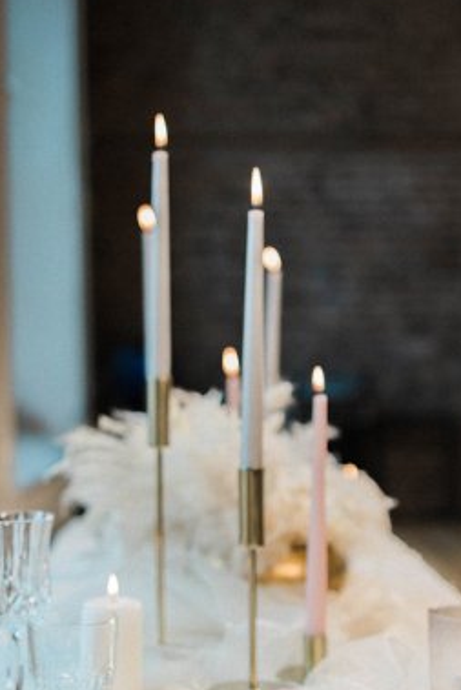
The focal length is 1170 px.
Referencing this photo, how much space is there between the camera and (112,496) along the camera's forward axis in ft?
5.02

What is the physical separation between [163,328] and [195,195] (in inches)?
217

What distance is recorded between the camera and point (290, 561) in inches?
58.9

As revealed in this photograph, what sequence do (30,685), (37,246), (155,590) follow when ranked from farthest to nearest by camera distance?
(37,246) > (155,590) > (30,685)

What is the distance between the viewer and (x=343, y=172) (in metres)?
6.72

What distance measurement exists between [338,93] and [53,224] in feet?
6.39

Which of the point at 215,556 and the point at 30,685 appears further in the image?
the point at 215,556

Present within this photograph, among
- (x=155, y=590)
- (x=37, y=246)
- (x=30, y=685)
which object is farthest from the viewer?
(x=37, y=246)

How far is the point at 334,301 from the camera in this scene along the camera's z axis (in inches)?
264

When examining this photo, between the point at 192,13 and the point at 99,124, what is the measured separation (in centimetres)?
82

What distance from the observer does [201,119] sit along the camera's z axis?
21.9 feet

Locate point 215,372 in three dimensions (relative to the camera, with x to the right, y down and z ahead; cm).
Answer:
(-8, 16, 670)

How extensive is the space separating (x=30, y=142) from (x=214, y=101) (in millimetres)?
1330

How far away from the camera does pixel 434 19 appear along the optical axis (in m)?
6.76

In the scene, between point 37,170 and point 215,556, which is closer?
point 215,556

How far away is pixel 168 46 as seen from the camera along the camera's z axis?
22.1 ft

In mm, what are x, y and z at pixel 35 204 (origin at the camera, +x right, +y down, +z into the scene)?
(-951, -683, 5730)

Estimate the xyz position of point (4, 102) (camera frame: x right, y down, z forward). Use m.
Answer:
(-0.81, -0.86, 4.21)

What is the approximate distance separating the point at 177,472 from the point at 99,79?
5.50 m

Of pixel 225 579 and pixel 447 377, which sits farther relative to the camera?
pixel 447 377

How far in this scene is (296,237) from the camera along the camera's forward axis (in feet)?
22.0

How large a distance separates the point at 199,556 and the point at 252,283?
0.61 m

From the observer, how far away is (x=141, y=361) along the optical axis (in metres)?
6.39
